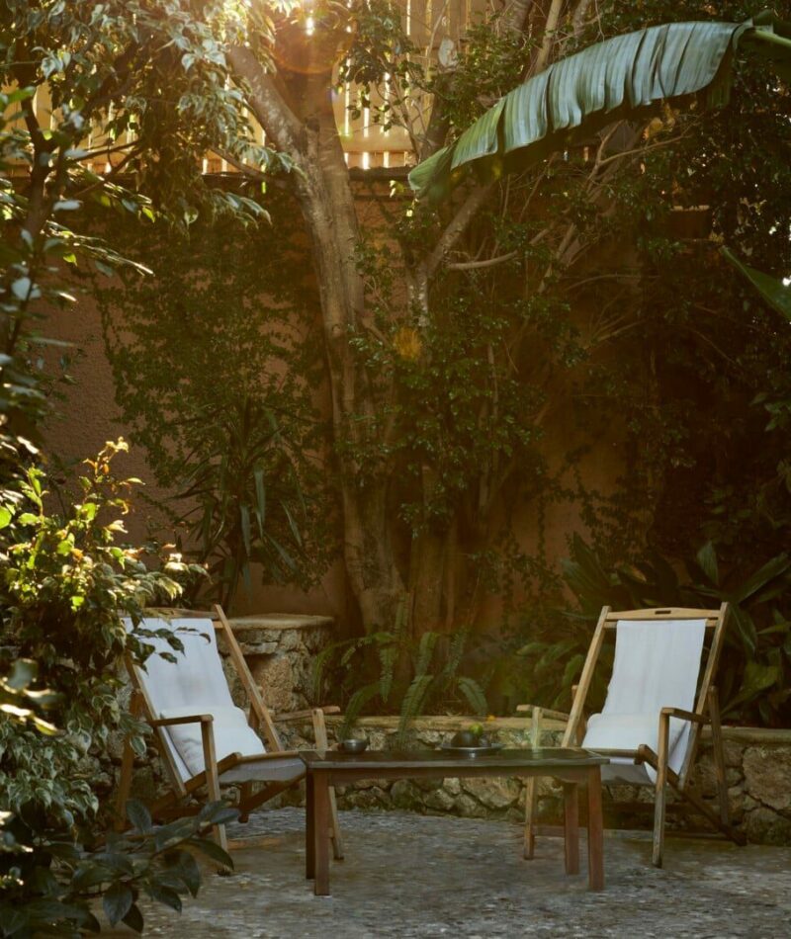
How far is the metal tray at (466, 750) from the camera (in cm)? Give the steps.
Endpoints: (438, 750), (501, 748)
True span ≈ 22.0 cm
Apparent span = √((501 - 438)² + (750 - 748)²) = 63 px
Focal length ≈ 1210 px
Depth = focal length · true span / apparent span = 1210 · 22.0 / 63 = 422.5 cm
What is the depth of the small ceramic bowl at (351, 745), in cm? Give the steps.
Endpoints: (337, 745), (368, 745)
True span ≈ 10.9 cm
Apparent span = 368 - 337 = 31 px
Depth = focal length · true span / apparent span = 1210 · 10.9 / 31 = 425.5 cm
